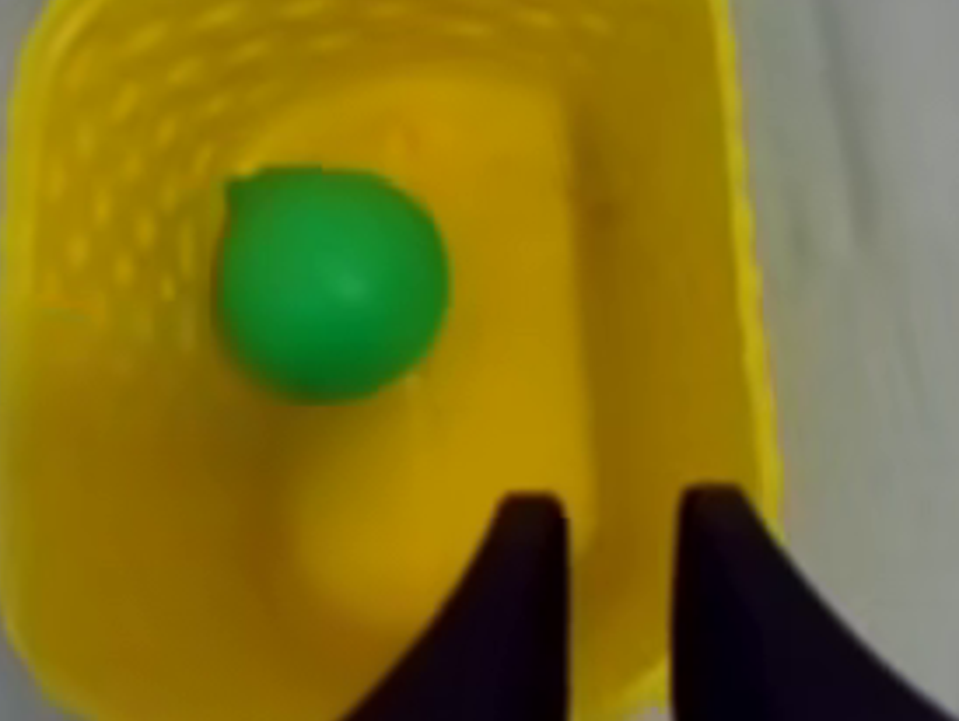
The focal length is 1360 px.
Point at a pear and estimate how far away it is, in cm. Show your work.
Pixel: (327, 281)
Endpoints: (330, 169), (330, 400)
Span in the image = 400 - 169 = 231 px
Physical span ≈ 6.5 cm
Depth = focal length · physical span / span in the image = 1360 · 6.5 / 231 = 38.3 cm
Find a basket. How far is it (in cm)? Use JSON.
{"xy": [82, 393], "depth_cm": 34.1}
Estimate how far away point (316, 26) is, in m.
0.39
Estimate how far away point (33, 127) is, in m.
0.32
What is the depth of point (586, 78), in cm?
39.9
